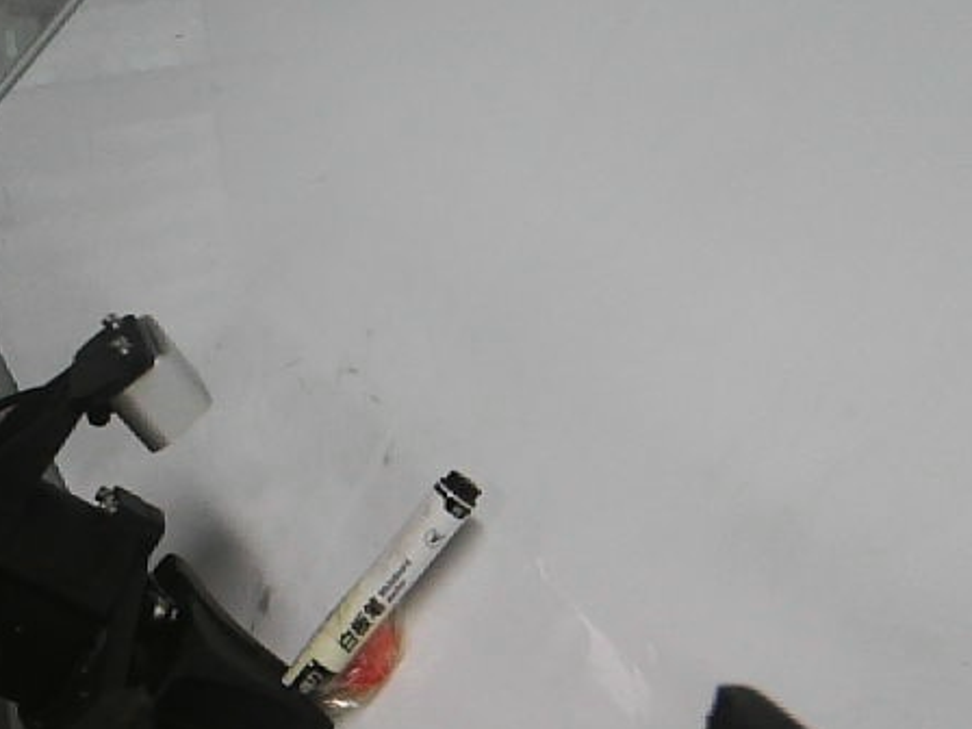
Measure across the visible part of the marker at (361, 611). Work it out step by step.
Real span ≈ 9.4 cm
Endpoints: (298, 689), (470, 479)
Apparent span = sqrt((470 - 298)^2 + (689 - 479)^2) = 271 px
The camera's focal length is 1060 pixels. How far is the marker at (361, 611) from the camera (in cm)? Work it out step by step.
Depth = focal length * real span / apparent span = 1060 * 9.4 / 271 = 36.8 cm
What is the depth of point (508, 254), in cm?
41.6
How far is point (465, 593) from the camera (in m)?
0.366
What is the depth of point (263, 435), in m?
0.458
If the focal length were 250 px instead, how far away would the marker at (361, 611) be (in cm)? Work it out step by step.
Depth = focal length * real span / apparent span = 250 * 9.4 / 271 = 8.7 cm
